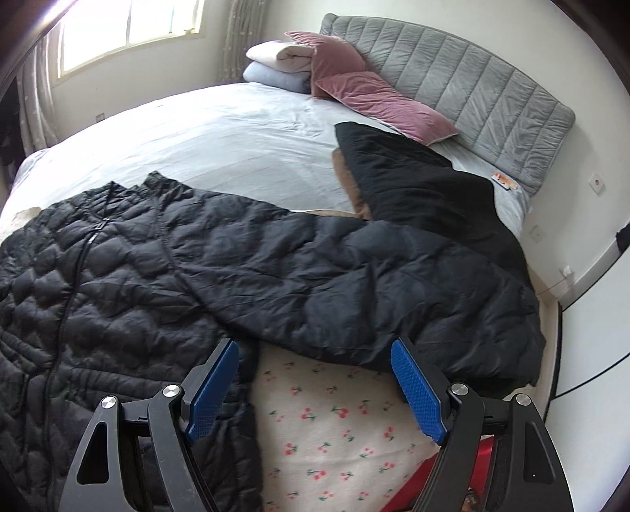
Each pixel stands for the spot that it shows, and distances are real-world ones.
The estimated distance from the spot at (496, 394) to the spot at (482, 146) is 124.3 centimeters.
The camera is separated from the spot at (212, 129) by 58.6 centimeters.
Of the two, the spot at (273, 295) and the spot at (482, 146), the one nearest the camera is the spot at (273, 295).
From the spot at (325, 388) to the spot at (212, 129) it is 72.8 centimeters.
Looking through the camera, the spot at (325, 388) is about 25.5 centimeters away.
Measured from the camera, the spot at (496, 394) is 18.3 centimeters away.
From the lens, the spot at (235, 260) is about 29.3 centimeters away.
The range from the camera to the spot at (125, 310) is 22.1 centimeters.
